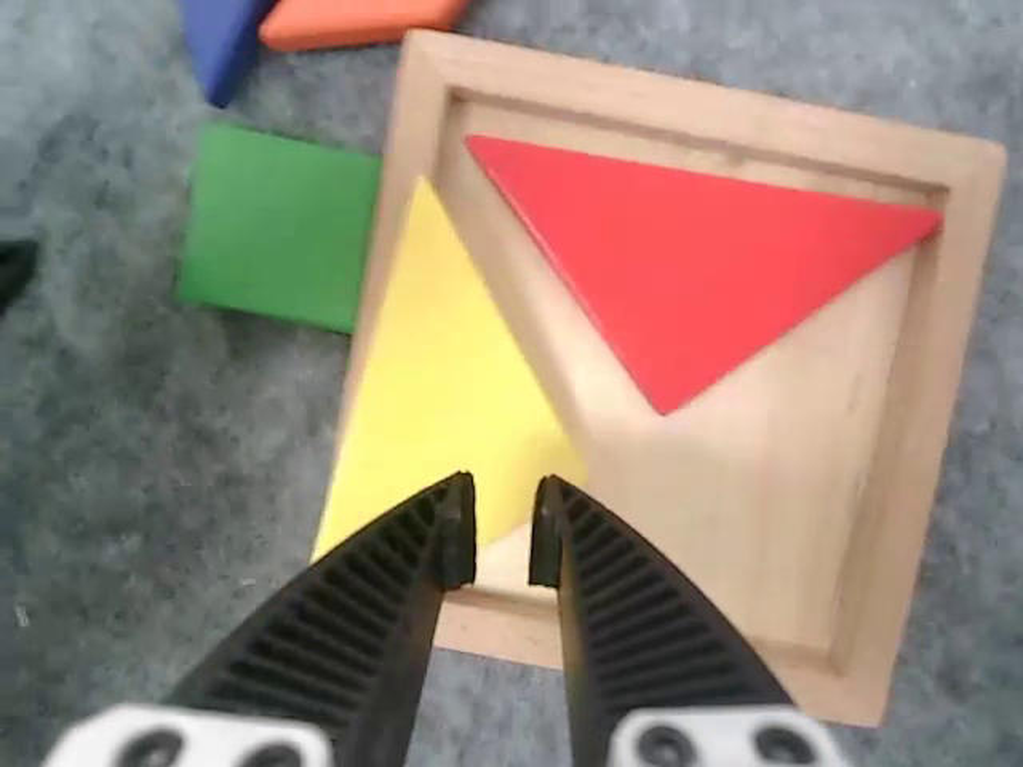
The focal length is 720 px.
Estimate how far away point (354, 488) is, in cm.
14.3
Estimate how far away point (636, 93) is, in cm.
14.2
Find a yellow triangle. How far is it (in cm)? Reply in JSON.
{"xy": [440, 384], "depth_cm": 14.1}
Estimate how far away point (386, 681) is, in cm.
8.3
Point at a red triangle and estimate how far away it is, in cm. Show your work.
Pixel: (688, 264)
Edges: (666, 412), (705, 174)
Apparent size = sqrt((705 - 666)^2 + (412 - 174)^2) = 241 px
Real size: about 4.8 cm
Distance = focal length * real size / apparent size = 720 * 4.8 / 241 = 14.3 cm
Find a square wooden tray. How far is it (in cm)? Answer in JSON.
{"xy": [895, 400], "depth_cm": 15.1}
